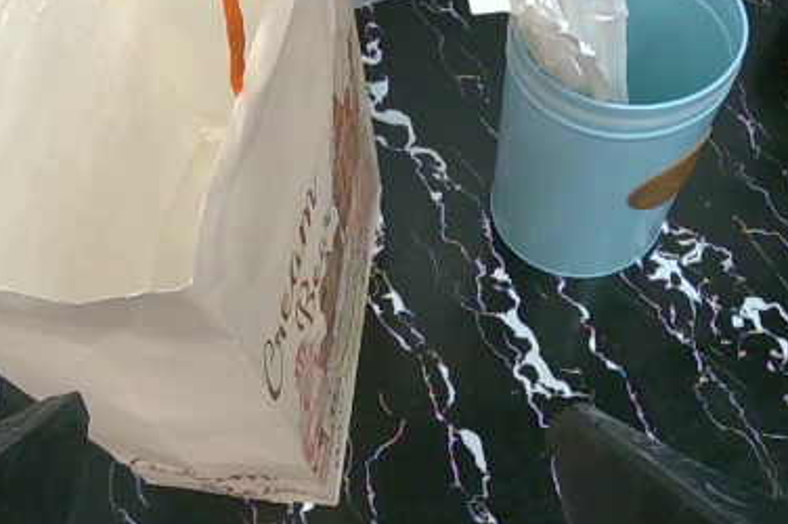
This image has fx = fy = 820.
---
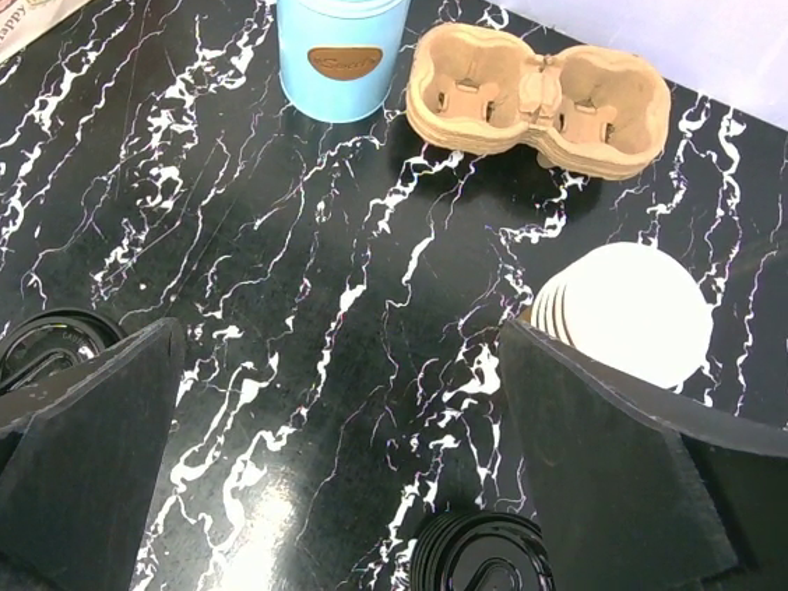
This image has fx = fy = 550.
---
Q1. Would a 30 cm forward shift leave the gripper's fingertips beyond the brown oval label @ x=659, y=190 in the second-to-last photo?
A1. yep

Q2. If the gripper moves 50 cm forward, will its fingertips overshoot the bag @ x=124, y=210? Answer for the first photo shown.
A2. yep

